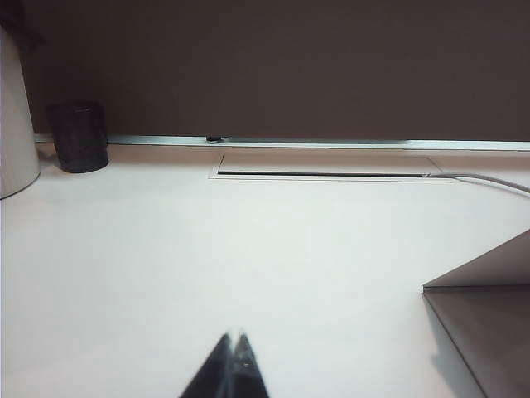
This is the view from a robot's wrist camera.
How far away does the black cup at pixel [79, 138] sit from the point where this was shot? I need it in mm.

about 592 millimetres

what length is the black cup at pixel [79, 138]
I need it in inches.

about 4.4 inches

